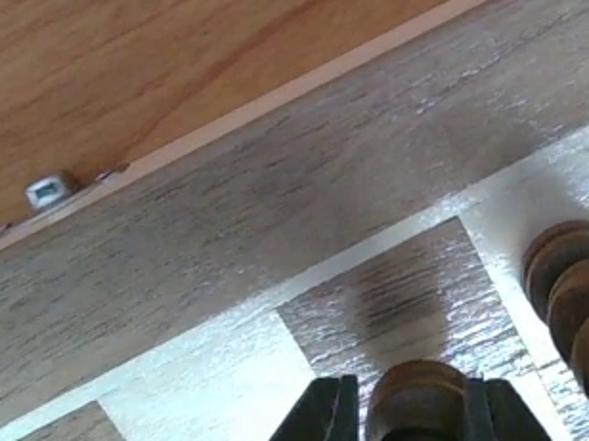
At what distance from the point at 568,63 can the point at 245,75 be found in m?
0.054

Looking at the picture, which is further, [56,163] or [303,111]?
[56,163]

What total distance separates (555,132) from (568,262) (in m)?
0.019

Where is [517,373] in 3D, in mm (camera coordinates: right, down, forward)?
(35, 24, 117)

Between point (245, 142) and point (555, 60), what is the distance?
4.5 cm

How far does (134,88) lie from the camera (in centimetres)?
12.9

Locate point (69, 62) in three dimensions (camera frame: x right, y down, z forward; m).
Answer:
(-0.037, -0.026, 0.128)

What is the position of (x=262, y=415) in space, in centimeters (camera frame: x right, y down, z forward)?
(-0.4, 3.0, 12.0)

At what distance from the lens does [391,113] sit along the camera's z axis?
10.5 cm

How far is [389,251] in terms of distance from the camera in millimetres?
111

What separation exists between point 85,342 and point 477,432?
0.063 meters

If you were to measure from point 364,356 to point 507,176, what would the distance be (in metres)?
0.035

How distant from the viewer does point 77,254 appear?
11.3cm

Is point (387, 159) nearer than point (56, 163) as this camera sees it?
Yes

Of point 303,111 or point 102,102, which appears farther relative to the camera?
point 102,102

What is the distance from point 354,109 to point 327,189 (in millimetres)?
12

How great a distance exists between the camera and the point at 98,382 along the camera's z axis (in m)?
0.119

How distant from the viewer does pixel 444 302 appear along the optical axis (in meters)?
0.114

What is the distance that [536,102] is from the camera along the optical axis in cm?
10.3

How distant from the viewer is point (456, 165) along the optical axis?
107 mm

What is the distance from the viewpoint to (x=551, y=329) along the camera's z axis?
9.6cm
